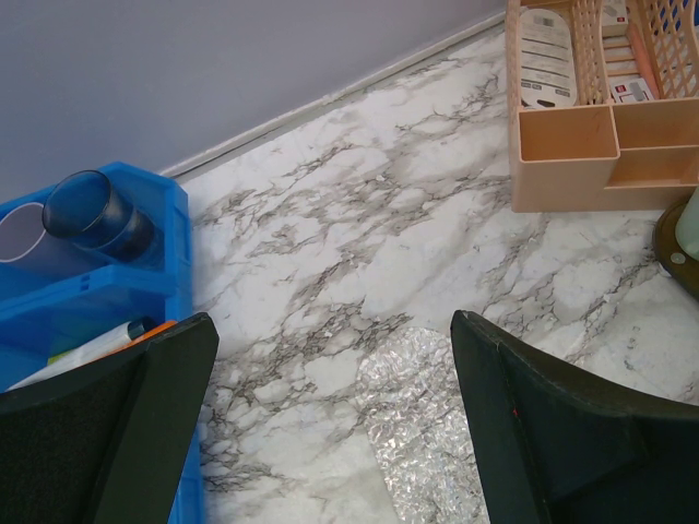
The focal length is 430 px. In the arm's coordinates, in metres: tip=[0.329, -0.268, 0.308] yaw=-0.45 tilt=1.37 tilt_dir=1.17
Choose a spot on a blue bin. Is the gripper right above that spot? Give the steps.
Blue bin: pixel (47, 319)
Going straight down, the gripper lands at: (415, 428)
Gap right in the picture ≈ -0.373 m
Gap up in the picture ≈ 0.112 m
Picture right, in the arm's axes = (cos(yaw), sin(yaw)) = (cos(-0.45), sin(-0.45)) = (0.900, -0.435)
Picture up, in the arm's axes = (-sin(yaw), cos(yaw)) = (0.435, 0.900)
Move = gap right × picture right + gap up × picture up = -0.373 × (0.900, -0.435) + 0.112 × (0.435, 0.900) = (-0.287, 0.263) m
Target = tip + move = (0.329, -0.268) + (-0.287, 0.263) = (0.042, -0.005) m
Length of the move = √((-0.287)² + 0.263²) = 0.389 m
Lined up (within 0.02 m)? 0.389 ≥ 0.02, so no
